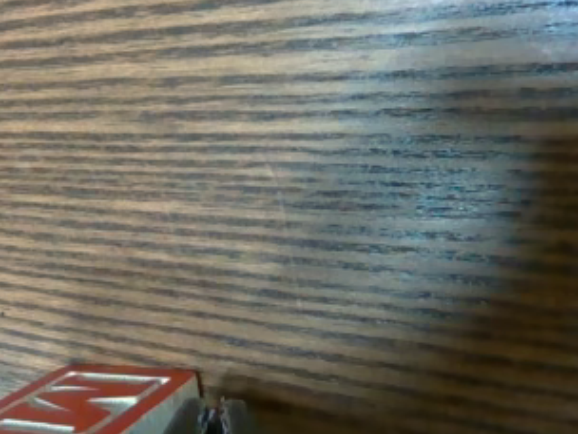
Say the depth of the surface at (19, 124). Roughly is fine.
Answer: 11 cm
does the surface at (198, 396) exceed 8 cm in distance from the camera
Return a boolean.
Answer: true
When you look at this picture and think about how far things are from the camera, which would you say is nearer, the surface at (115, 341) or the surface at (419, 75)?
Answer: the surface at (419, 75)
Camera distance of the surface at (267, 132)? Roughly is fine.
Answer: 9 cm
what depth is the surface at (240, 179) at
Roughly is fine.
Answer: 10 cm
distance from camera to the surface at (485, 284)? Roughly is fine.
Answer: 9 cm
